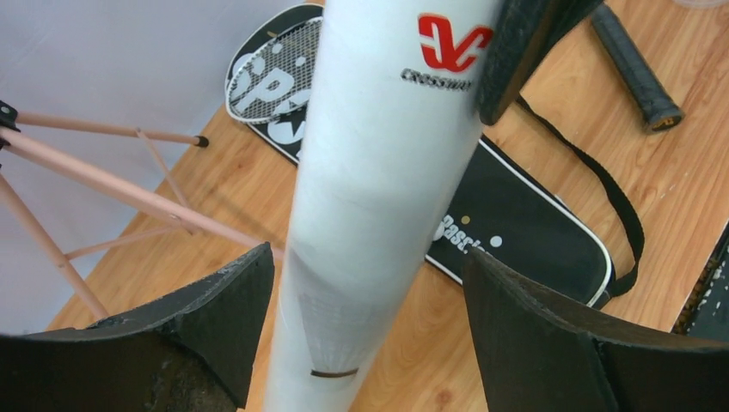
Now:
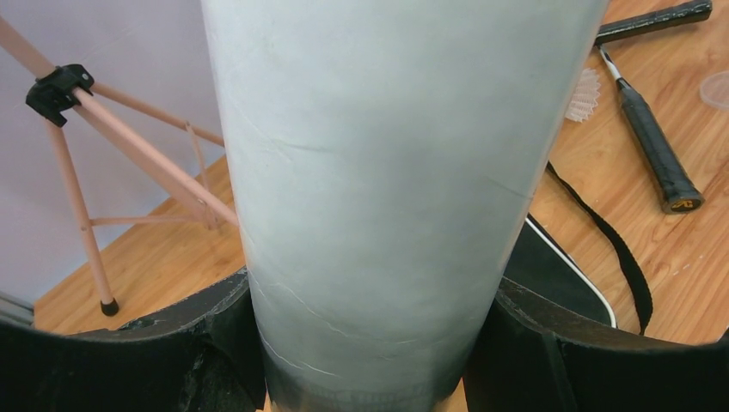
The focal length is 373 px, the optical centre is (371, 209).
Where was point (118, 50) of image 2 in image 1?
[35, 61]
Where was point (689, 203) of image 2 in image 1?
[670, 120]
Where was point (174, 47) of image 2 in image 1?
[99, 45]
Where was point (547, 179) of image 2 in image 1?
[524, 117]
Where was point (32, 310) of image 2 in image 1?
hidden
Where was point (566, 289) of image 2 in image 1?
[558, 234]
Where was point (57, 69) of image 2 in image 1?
out of view
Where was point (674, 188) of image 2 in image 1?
[653, 107]
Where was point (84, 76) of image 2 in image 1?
[4, 110]
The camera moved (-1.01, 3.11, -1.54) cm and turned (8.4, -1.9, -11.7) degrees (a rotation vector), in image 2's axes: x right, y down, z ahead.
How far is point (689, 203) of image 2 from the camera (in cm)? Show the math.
Match in image 1: (670, 120)
Lens distortion: small
With the camera's turn undone = (670, 120) rotated by (-8.4, 1.9, 11.7) degrees = (694, 238)
Shift in y = 238 - 203 = 35 px
Pixels from centre = 238 - 209 = 29 px
Depth = (focal length * move down - pixels from centre * move ahead) / shift = (373 * 3.11 - 29 * (-1.54)) / 35 = (1160.03 - (-44.66)) / 35 = 1204.69 / 35 = 34.4 cm
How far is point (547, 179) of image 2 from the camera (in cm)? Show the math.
Match in image 1: (524, 117)
Lens distortion: small
With the camera's turn undone = (524, 117) rotated by (-8.4, 1.9, 11.7) degrees = (546, 206)
Shift in y = 206 - 179 = 27 px
Pixels from centre = 206 - 209 = -3 px
Depth = (focal length * move down - pixels from centre * move ahead) / shift = (373 * 3.11 - (-3) * (-1.54)) / 27 = (1160.03 - 4.62) / 27 = 1155.41 / 27 = 42.8 cm
